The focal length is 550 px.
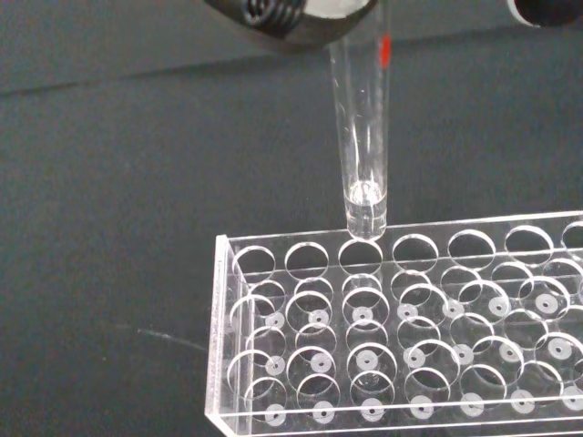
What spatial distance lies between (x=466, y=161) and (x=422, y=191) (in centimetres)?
3.6

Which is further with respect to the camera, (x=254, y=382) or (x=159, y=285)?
(x=159, y=285)

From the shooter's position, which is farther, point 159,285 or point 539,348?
point 159,285

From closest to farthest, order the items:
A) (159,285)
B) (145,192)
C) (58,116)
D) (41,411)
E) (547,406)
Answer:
1. (547,406)
2. (41,411)
3. (159,285)
4. (145,192)
5. (58,116)

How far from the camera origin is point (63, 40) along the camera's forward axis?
0.459 metres

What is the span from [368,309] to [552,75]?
21.6 centimetres

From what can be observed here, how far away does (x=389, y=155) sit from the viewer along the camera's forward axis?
35.9cm

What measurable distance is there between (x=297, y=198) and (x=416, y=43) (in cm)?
16.0

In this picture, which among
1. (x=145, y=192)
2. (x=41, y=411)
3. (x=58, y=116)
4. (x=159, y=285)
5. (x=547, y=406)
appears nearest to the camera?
(x=547, y=406)

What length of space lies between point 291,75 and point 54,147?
176mm

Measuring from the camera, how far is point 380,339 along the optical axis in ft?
0.948

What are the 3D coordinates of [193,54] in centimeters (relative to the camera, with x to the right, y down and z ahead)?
(-7.8, -12.8, 43.3)

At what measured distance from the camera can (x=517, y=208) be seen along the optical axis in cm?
32.9

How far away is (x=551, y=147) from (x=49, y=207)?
12.68 inches

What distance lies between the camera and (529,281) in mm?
295

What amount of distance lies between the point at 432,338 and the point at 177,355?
13.5 cm

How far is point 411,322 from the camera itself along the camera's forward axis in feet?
0.952

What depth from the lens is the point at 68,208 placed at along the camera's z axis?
365 mm

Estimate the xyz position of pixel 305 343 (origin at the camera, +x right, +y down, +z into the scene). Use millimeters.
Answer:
(6, 65, 292)

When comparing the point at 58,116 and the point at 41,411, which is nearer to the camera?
the point at 41,411

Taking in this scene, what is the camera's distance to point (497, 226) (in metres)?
0.251

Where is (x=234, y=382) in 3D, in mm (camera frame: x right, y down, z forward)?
(-25, 70, 237)

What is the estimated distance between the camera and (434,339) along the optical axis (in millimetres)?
285
